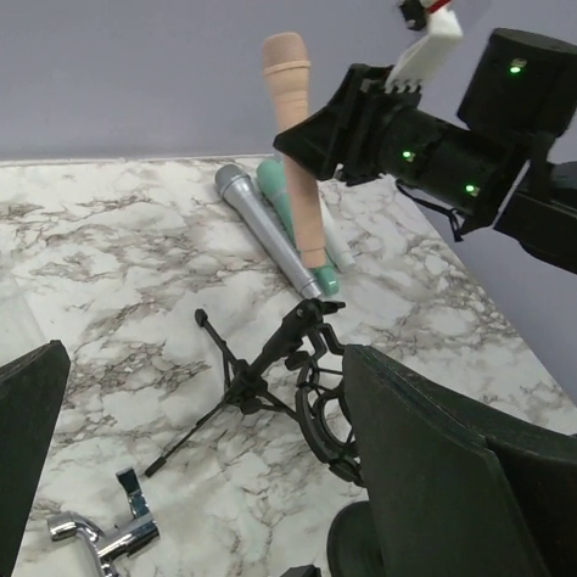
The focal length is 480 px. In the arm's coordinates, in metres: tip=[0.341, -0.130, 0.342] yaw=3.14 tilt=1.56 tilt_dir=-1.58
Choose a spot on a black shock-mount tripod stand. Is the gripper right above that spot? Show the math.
Black shock-mount tripod stand: at (247, 392)
Where the gripper would land: (81, 558)
Offset right in the picture ≈ 0.123 m
Offset up in the picture ≈ 0.140 m
Picture right, in the arm's axes = (cos(yaw), sin(yaw)) = (cos(3.14), sin(3.14)) = (-1.000, 0.002)
Picture up, in the arm's axes = (-sin(yaw), cos(yaw)) = (-0.002, -1.000)
Move = offset right × picture right + offset up × picture up = 0.123 × (-1.000, 0.002) + 0.140 × (-0.002, -1.000) = (-0.123, -0.140) m
Goal = tip + move = (0.341, -0.130) + (-0.123, -0.140) = (0.218, -0.270) m
Length of the move = √((-0.123)² + (-0.140)²) = 0.186 m
Lined up (within 0.02 m)? 0.186 ≥ 0.02, so no
